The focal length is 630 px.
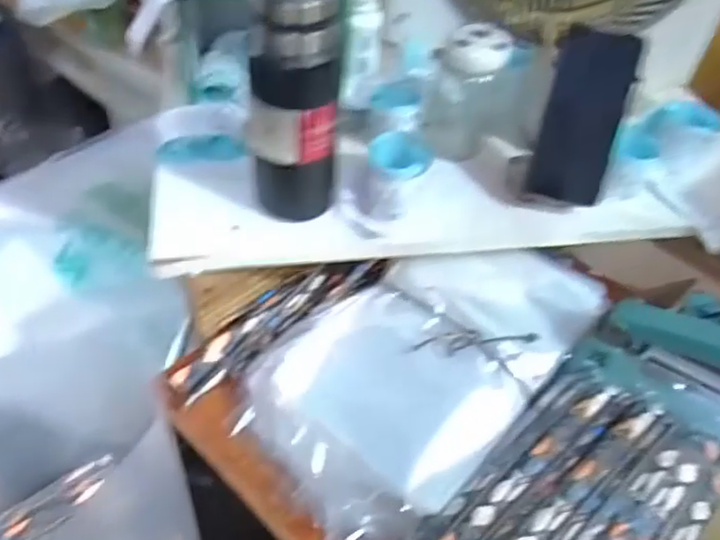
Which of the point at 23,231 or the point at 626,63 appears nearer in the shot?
the point at 626,63

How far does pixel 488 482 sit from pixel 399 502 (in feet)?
0.249

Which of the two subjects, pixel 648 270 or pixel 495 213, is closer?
pixel 495 213

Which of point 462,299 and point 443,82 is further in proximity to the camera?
point 443,82

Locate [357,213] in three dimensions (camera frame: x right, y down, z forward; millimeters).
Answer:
(-2, -57, 642)

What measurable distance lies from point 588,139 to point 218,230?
1.234 feet

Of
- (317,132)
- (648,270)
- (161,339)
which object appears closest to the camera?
(317,132)

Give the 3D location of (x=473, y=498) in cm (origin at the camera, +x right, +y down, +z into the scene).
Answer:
(9.2, 18.6, 50.1)

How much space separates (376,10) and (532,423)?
1.605 feet

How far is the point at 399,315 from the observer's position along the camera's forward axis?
2.048 ft

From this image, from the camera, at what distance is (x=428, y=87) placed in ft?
2.327

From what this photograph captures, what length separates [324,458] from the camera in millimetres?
545

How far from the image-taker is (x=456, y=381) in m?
0.569

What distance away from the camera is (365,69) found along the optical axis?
77.0 cm

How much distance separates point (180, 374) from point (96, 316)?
286 mm

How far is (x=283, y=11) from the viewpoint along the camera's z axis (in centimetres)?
50.1

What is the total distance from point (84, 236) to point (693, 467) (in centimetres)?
75.5

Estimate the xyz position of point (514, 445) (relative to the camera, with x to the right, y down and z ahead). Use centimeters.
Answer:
(13.4, 15.2, 53.4)

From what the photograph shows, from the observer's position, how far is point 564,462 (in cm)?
51.6

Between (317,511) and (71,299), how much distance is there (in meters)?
0.497

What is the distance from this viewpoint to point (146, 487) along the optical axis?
1.791 ft

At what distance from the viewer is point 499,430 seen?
0.559m

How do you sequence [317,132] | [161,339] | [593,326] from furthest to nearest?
[161,339] > [593,326] > [317,132]
